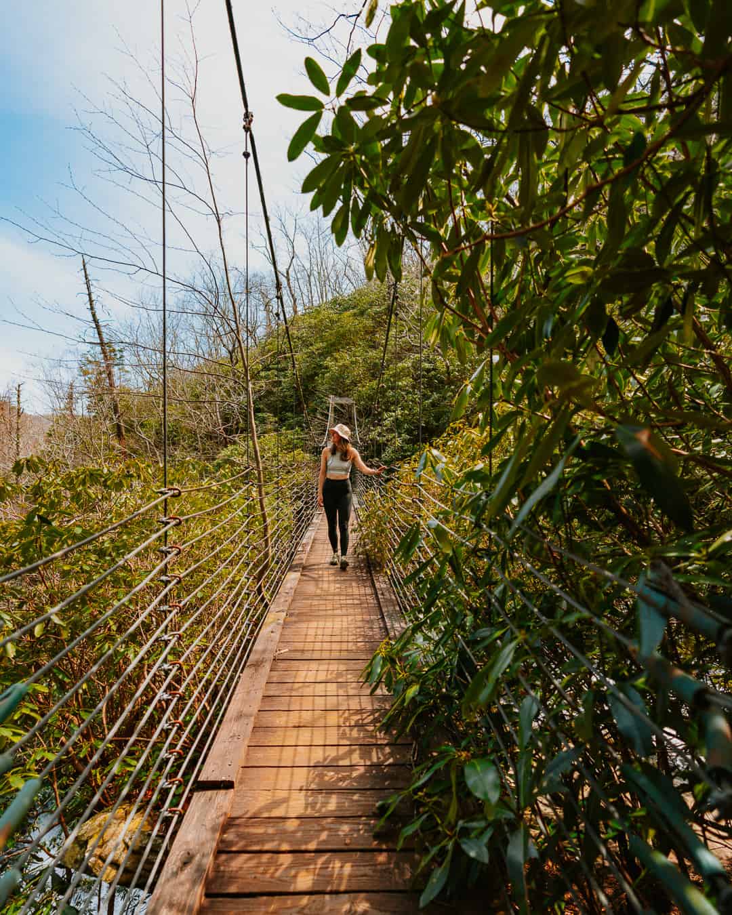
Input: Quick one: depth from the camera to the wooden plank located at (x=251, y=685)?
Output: 10.8 ft
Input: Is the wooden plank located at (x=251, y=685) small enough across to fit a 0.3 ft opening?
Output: no
